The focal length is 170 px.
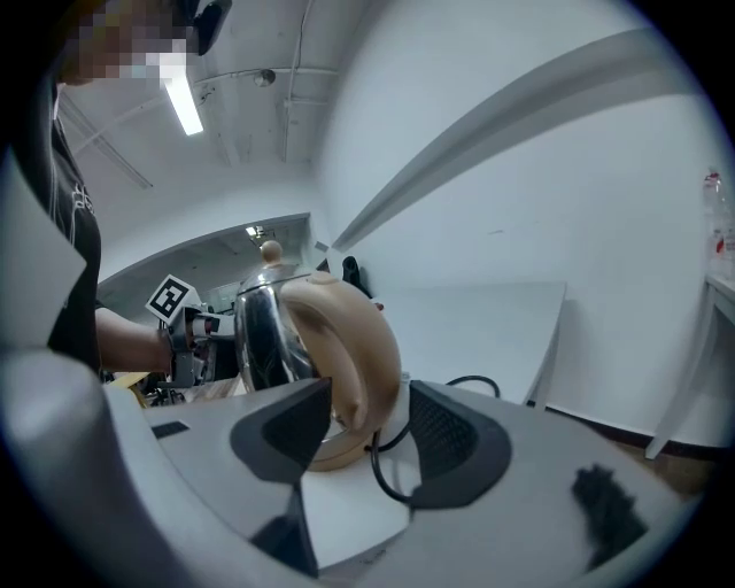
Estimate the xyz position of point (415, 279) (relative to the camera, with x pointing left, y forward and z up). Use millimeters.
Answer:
(-361, 1330, 104)

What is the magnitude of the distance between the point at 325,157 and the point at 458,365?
2495 millimetres

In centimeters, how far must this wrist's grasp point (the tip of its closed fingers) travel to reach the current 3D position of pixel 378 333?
3.0

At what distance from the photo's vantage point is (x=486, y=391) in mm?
177

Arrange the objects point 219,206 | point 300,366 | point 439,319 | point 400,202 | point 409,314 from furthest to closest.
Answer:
point 219,206 → point 400,202 → point 409,314 → point 439,319 → point 300,366

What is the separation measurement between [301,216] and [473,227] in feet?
8.313

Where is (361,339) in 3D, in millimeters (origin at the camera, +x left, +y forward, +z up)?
(5, 105, -29)

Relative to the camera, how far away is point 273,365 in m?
0.114

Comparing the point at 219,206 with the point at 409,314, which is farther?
the point at 219,206

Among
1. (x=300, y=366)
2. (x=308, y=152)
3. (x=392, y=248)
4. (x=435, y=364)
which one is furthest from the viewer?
(x=308, y=152)

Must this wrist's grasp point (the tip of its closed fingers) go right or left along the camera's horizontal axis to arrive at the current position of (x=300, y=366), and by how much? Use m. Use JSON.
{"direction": "left", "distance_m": 0.041}

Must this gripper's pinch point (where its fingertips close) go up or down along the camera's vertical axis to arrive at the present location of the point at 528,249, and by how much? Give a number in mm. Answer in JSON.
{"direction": "up", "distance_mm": 235}

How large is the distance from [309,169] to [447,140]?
8.652 ft

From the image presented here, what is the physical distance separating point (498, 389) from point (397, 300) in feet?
2.454

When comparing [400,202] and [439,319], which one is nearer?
[439,319]

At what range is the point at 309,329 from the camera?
0.373 feet

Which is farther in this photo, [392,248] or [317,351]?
[392,248]

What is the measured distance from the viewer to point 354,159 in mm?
1289

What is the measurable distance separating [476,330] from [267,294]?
0.400 metres

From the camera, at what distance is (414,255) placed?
1.259 m

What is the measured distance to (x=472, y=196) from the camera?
28.37 inches

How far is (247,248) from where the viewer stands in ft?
14.620

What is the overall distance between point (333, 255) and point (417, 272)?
1.790 meters

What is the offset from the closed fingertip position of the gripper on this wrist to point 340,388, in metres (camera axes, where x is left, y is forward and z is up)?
(0.013, 0.005, -0.014)

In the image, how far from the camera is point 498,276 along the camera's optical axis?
72.9 centimetres

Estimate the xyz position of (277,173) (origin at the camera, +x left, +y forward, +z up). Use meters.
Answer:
(1.445, 2.232, 1.875)

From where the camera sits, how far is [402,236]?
1.308 meters
